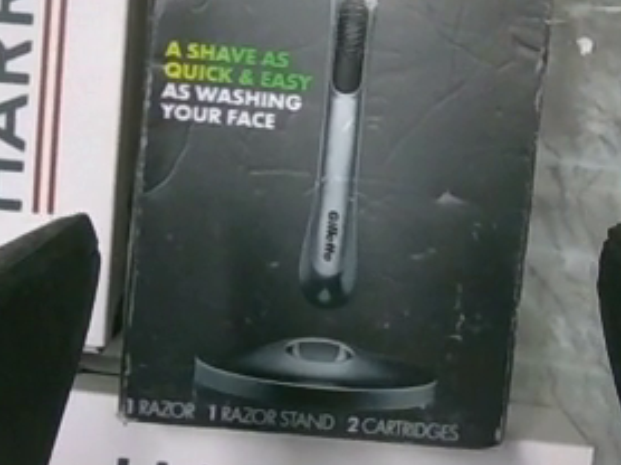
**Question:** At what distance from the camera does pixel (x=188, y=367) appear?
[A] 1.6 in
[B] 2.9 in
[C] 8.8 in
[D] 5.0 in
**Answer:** C

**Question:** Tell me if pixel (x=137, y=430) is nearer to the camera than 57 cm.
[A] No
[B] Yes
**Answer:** B

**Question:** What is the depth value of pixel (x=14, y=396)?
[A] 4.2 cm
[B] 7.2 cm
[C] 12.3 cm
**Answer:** C

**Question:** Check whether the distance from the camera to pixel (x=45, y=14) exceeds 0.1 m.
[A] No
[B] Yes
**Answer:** B

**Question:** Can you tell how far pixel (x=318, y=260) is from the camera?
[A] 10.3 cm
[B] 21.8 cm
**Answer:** B

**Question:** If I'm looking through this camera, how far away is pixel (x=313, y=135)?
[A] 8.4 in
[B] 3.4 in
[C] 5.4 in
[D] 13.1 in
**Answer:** A

